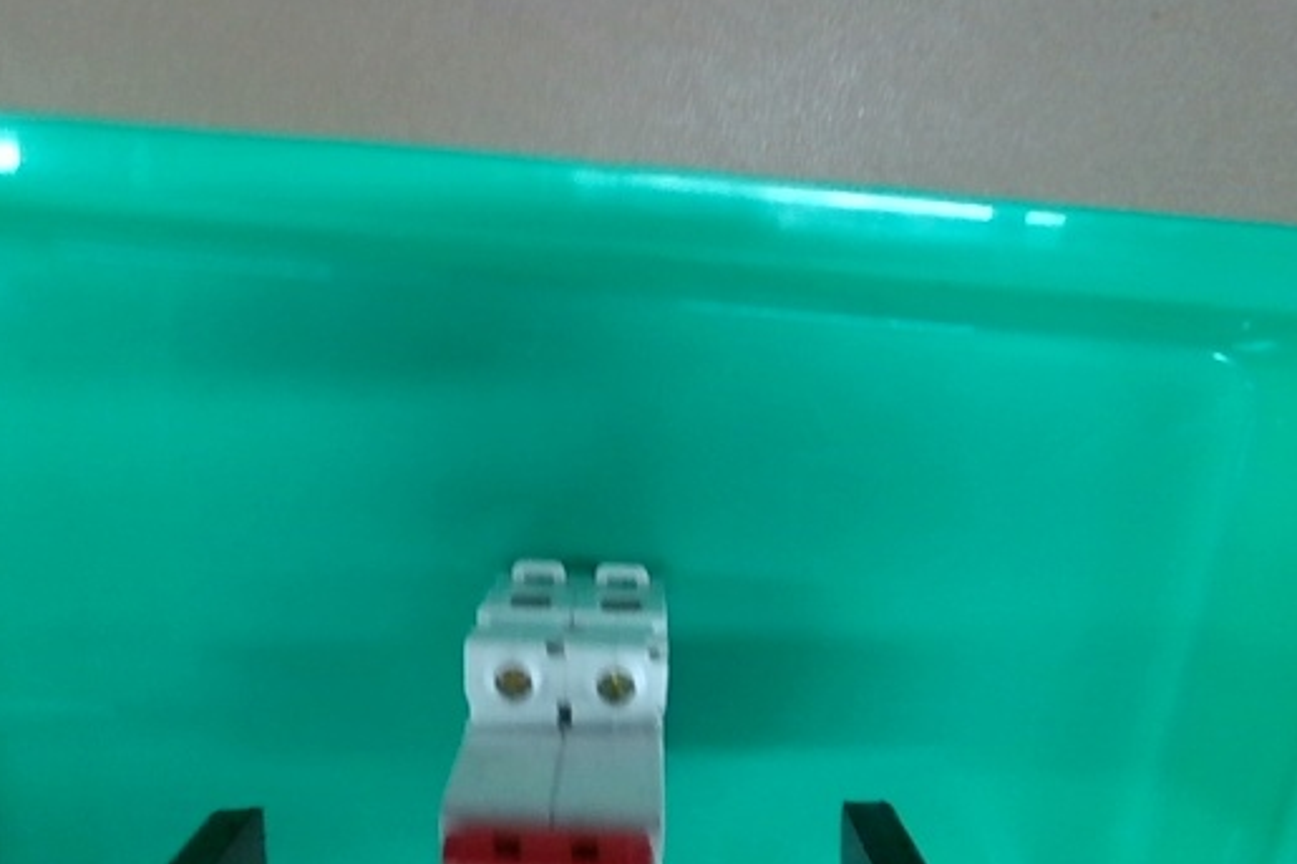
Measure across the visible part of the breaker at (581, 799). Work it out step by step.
True size ≈ 3.5 cm
Edges: (444, 796), (661, 802)
Size in pixels = √((661 − 444)² + (802 − 796)²) = 217 px
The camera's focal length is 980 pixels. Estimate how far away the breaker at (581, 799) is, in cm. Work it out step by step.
Distance from the camera = focal length × true size ÷ size in pixels = 980 × 3.5 ÷ 217 = 15.8 cm
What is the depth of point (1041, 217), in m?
0.163
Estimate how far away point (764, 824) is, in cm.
22.2
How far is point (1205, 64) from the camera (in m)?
0.177
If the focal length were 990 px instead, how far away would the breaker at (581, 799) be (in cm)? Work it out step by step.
Distance from the camera = focal length × true size ÷ size in pixels = 990 × 3.5 ÷ 217 = 16.0 cm
